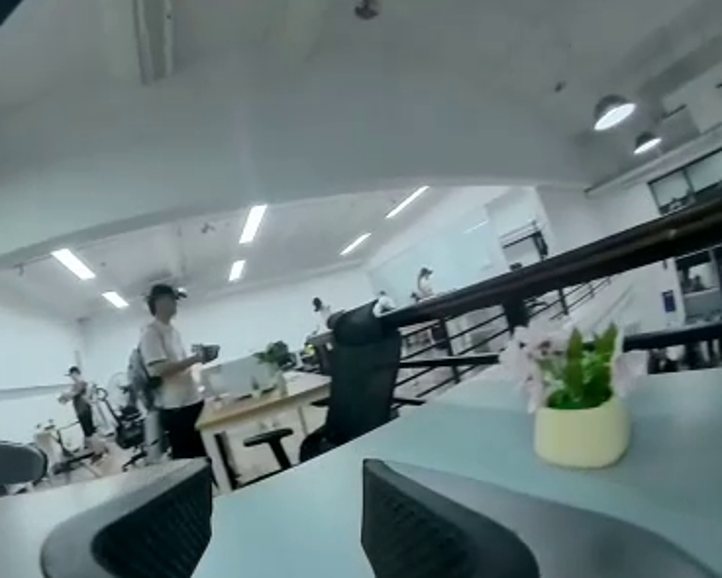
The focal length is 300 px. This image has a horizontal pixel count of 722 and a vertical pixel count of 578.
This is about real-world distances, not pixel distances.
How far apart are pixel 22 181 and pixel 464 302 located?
2.651 metres

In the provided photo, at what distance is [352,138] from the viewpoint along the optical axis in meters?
2.426

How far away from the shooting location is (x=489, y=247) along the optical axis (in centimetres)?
489.0

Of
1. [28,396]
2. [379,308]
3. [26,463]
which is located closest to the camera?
[26,463]

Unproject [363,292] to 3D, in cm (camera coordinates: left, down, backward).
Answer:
(-6.0, 7.0, -556.5)

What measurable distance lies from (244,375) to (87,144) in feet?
6.426

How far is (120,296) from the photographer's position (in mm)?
3855

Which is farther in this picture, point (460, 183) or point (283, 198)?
point (460, 183)

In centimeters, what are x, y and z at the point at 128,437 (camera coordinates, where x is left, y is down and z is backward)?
(266.3, 176.6, -251.4)

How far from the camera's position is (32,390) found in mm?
2219

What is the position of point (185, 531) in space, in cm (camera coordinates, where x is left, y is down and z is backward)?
(4.6, 7.0, -5.8)

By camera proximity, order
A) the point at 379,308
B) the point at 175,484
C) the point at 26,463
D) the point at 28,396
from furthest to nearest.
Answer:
the point at 28,396 > the point at 379,308 > the point at 26,463 > the point at 175,484

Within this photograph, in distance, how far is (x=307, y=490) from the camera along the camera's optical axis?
444mm

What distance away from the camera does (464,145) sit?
121.88 inches

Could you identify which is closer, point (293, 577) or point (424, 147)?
point (293, 577)

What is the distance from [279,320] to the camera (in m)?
4.922

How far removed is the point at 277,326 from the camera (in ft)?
16.025

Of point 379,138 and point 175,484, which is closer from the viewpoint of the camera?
point 175,484

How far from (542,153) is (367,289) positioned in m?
3.554

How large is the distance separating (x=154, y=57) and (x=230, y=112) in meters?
0.721

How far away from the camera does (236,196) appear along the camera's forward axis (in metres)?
1.946

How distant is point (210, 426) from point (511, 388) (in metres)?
1.260

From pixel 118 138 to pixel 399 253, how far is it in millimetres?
4721
